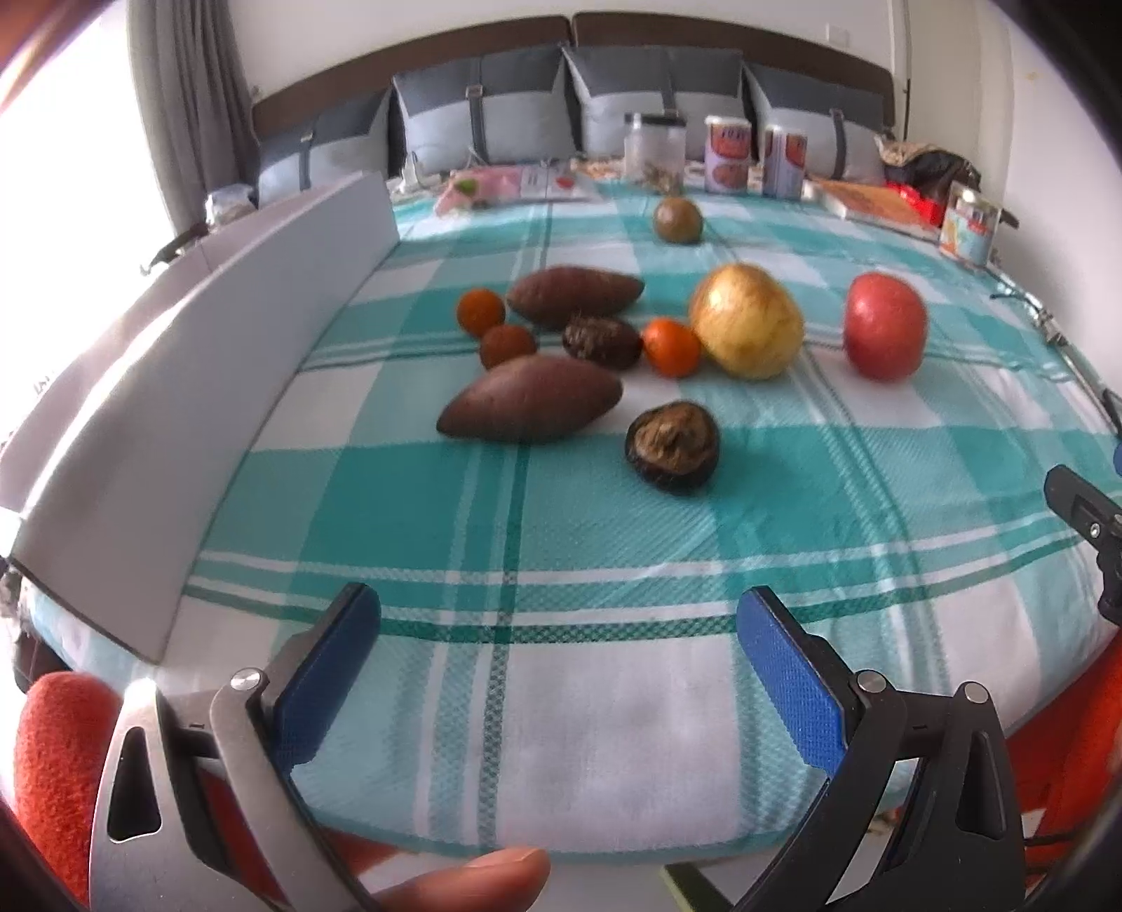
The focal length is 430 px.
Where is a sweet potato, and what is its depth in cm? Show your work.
Position in the image: (535, 397)
Endpoints: (455, 398), (620, 398)
Apparent size = 620 - 455 = 165 px
Actual size: about 7.6 cm
Depth = focal length * actual size / apparent size = 430 * 7.6 / 165 = 19.8 cm
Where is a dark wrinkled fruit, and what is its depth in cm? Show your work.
Position in the image: (602, 340)
Endpoints: (565, 328), (641, 352)
Apparent size = sqrt((641 - 565)^2 + (352 - 328)^2) = 80 px
Actual size: about 4.3 cm
Depth = focal length * actual size / apparent size = 430 * 4.3 / 80 = 23.1 cm
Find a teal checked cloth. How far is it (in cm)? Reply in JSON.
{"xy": [559, 688], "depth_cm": 13.0}
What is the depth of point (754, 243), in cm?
36.3
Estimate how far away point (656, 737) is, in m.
0.115
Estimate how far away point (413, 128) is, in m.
1.030
